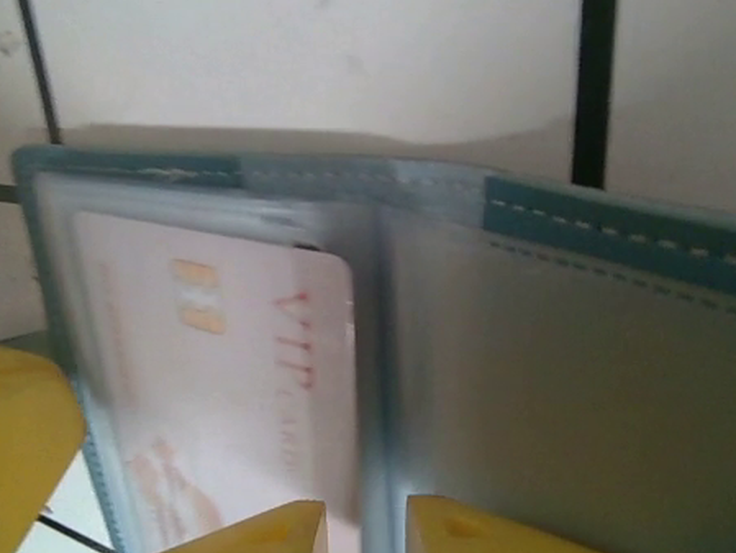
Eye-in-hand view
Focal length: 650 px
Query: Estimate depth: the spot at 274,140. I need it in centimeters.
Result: 9.8
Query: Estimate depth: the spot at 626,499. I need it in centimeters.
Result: 8.4
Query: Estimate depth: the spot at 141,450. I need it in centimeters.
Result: 13.5
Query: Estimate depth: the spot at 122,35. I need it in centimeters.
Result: 10.7
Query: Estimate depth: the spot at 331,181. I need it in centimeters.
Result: 9.3
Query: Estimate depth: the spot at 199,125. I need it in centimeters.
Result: 10.5
